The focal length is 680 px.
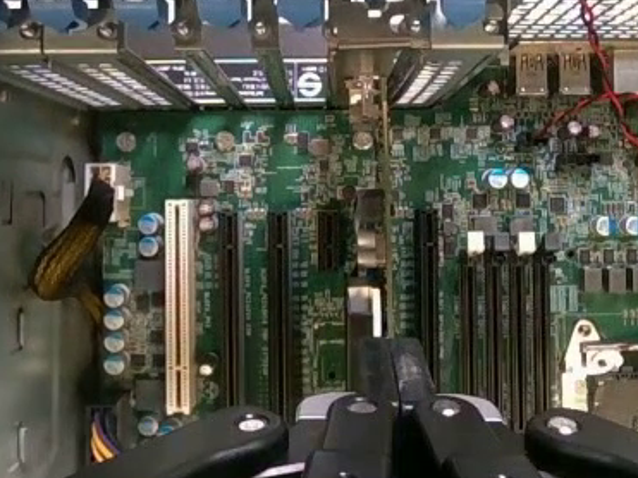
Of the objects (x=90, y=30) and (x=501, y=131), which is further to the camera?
(x=501, y=131)

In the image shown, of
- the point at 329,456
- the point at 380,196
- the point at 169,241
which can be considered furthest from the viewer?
the point at 169,241

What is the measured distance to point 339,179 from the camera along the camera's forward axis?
0.288 metres

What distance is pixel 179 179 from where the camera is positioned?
288mm

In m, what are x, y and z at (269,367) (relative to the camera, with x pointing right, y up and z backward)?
(-0.021, -0.053, -0.288)

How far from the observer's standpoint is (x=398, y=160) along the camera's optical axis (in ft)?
0.943

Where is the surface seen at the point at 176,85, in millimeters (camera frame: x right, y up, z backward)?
(-49, 53, -230)

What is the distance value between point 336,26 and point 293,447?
0.358 feet

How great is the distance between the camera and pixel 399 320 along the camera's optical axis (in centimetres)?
29.0

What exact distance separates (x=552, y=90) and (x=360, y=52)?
4.98 inches

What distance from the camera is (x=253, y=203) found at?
0.288 m

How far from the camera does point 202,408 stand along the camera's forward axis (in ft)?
0.951

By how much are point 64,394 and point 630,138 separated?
254mm

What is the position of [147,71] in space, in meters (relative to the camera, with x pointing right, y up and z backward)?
(-0.053, 0.051, -0.204)

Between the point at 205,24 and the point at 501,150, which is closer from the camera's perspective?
the point at 205,24

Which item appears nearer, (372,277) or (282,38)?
(282,38)

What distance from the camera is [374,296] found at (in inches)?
8.53

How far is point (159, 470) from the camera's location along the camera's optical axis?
0.316 feet

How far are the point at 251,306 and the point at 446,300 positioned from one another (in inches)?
3.23

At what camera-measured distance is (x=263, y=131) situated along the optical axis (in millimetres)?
287

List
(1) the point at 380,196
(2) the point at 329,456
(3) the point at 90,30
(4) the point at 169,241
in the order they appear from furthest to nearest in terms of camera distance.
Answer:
1. (4) the point at 169,241
2. (1) the point at 380,196
3. (3) the point at 90,30
4. (2) the point at 329,456

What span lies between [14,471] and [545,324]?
0.678 feet

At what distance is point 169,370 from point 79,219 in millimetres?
82
